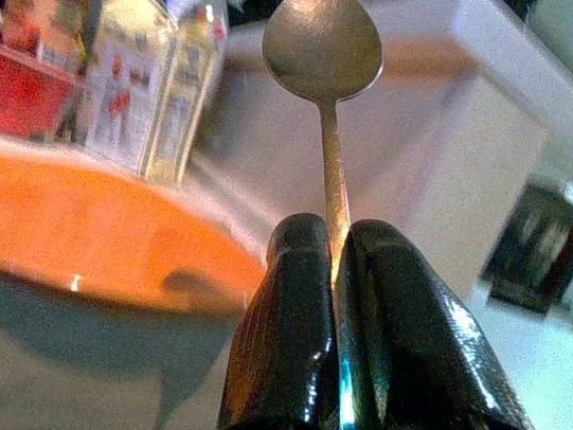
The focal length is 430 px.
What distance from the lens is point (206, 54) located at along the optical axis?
0.522 meters

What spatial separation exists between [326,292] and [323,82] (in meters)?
0.083

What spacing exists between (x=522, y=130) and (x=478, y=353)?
0.980 feet

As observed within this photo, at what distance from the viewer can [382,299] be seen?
6.6 centimetres

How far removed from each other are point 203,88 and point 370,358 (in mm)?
523

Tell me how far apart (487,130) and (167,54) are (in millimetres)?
360

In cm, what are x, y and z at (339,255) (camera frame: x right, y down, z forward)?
(1.1, 0.8, 9.0)

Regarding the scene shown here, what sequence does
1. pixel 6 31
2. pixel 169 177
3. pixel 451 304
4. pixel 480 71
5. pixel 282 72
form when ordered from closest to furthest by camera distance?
pixel 451 304
pixel 282 72
pixel 480 71
pixel 6 31
pixel 169 177

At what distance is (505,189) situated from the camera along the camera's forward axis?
1.048ft

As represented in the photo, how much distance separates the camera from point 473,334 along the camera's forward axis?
0.063 meters

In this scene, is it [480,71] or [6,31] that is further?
[6,31]

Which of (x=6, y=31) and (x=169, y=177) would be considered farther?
(x=169, y=177)

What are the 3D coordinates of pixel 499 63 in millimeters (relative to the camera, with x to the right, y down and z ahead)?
(143, -102, 278)

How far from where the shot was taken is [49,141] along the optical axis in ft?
1.586

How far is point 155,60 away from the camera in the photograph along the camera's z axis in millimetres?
495

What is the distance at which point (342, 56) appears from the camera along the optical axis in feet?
0.431

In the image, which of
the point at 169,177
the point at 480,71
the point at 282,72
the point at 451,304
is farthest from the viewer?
the point at 169,177

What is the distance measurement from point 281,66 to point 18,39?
417mm

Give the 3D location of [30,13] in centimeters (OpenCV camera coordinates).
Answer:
(-25.0, -19.7, 42.6)

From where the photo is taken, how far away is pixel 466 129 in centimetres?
28.4

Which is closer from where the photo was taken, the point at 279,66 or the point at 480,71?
the point at 279,66

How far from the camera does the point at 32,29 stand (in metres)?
0.428
